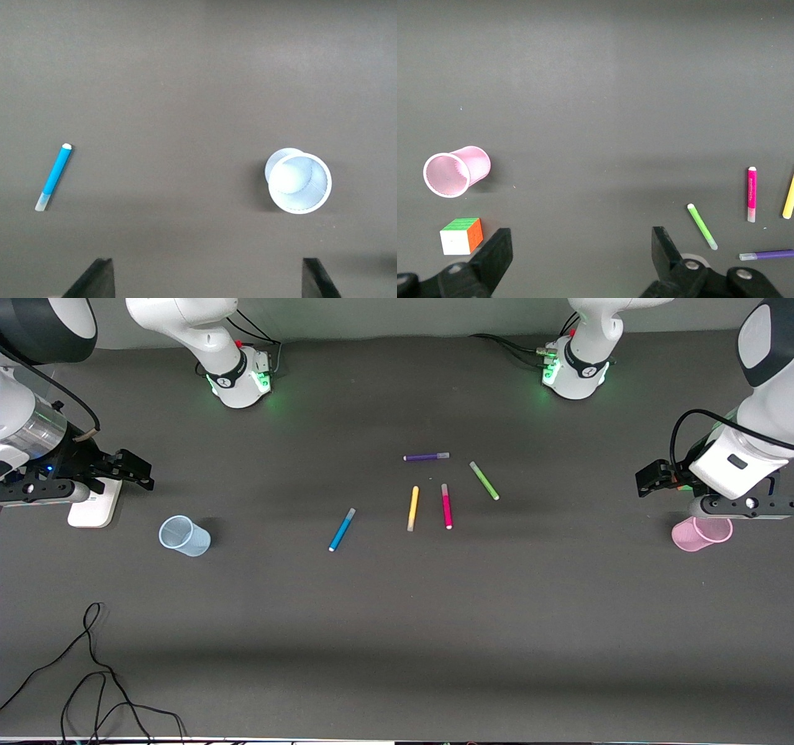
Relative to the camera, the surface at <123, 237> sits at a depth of fifty-nine centimetres.
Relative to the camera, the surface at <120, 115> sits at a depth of fifty-six centimetres.
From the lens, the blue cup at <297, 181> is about fifty-three centimetres away.
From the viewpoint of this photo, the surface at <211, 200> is fifty-six centimetres away.
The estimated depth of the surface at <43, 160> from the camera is fifty-eight centimetres.
